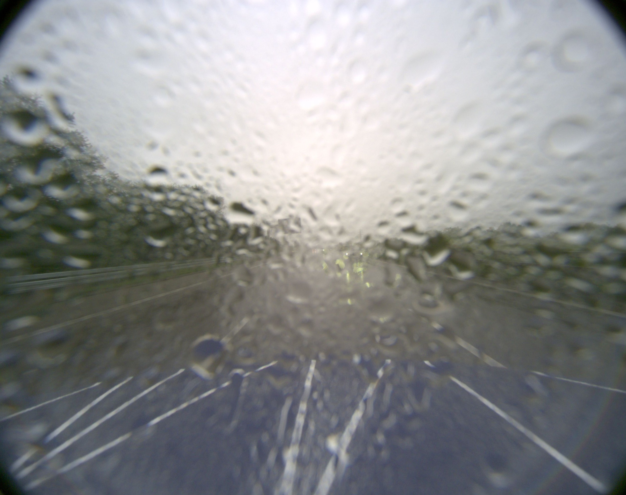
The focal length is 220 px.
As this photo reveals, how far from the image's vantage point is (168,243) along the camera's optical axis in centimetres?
2966

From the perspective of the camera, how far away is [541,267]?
25.3 ft

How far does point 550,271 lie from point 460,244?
554 cm

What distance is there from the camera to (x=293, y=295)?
7.09m

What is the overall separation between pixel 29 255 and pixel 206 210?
3496 cm

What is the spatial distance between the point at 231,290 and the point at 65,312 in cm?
463

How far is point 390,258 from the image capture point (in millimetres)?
21737

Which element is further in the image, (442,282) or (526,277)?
(442,282)

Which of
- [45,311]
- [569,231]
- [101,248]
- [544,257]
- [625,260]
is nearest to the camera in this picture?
[625,260]

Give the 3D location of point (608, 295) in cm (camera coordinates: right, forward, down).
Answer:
(713, 533, 111)

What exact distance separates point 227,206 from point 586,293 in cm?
4931

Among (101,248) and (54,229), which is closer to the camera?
(54,229)

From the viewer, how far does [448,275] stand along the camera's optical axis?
11.1 metres

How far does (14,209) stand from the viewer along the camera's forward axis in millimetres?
12070

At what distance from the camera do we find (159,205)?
30844 millimetres

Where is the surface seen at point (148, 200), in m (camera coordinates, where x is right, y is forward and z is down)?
(-21.47, 28.54, -6.44)

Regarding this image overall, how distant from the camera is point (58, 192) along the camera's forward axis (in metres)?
13.1

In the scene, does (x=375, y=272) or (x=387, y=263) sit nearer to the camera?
(x=375, y=272)

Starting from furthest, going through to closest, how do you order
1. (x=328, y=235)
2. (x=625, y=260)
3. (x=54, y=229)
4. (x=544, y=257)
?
1. (x=54, y=229)
2. (x=544, y=257)
3. (x=625, y=260)
4. (x=328, y=235)

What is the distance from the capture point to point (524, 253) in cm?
880

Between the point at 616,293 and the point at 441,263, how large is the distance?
743 cm

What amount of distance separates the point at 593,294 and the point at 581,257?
3.75 feet

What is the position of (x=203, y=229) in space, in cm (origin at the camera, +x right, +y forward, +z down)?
(-1720, 3431, -326)
